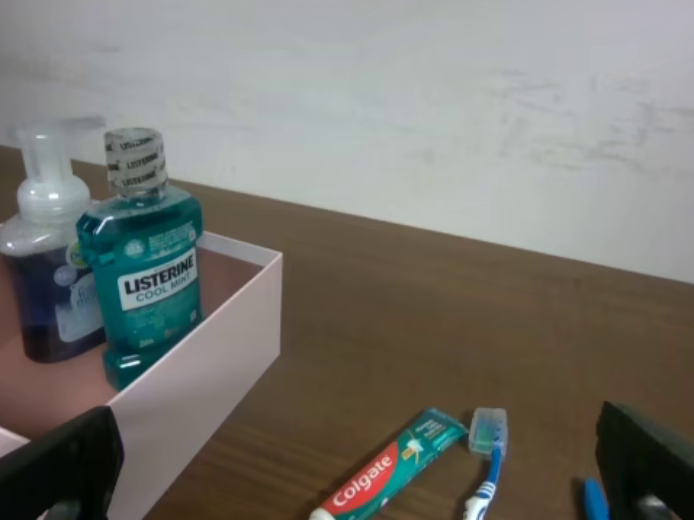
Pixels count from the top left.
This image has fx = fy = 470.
Operator: How far must the arm move sideways so the gripper is aligned with the toothbrush at (x=488, y=423)?
Robot: 9.4 cm right
Operator: Left of the end effector or right of it, where's the teal mouthwash bottle at (x=140, y=230)?
Robot: left
Operator: How much farther forward along the approach axis is the toothpaste tube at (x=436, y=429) than the fingertips?
Robot: 16.5 cm
Operator: Should the jaws be shifted right to match up with the toothpaste tube?
Robot: yep
Operator: Is the toothbrush at (x=488, y=423) beyond where the jaws end up after a 20 cm advance along their pointing direction?
Robot: nope
